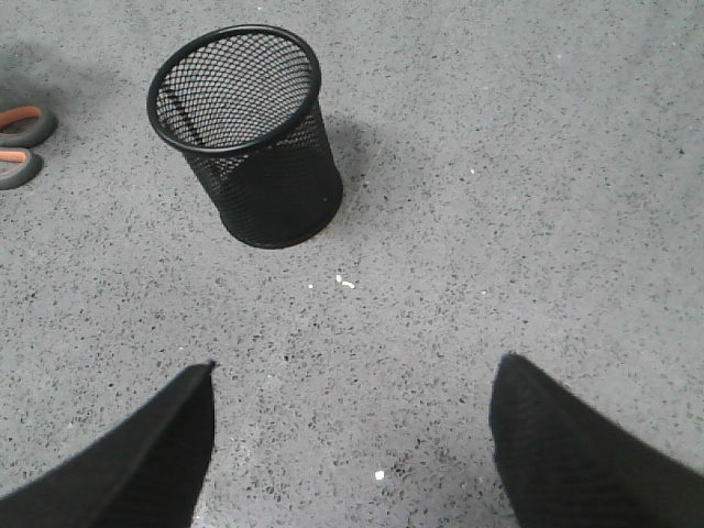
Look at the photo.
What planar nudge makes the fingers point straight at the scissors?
Left by 259 mm, up by 27 mm
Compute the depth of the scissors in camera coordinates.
Roughly 420 mm
